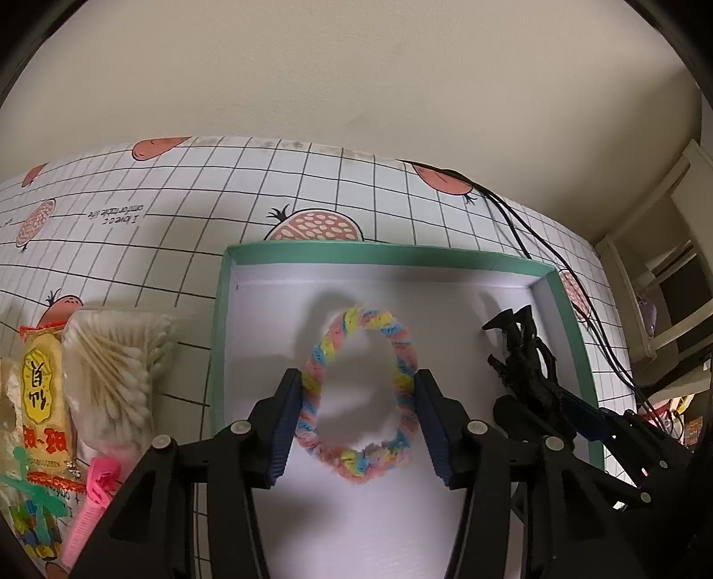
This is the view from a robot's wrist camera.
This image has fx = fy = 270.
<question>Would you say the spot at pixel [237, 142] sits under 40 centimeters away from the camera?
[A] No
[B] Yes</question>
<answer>B</answer>
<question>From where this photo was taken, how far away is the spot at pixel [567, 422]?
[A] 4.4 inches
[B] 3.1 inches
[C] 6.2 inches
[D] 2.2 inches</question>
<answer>A</answer>
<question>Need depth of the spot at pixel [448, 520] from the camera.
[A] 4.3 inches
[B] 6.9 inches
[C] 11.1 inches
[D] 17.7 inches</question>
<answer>A</answer>
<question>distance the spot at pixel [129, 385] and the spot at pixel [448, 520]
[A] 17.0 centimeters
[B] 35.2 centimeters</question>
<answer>A</answer>
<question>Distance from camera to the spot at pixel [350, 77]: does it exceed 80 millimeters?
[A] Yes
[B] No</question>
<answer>A</answer>
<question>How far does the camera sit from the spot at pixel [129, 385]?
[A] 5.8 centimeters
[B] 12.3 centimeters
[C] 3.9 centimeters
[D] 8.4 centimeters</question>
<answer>D</answer>
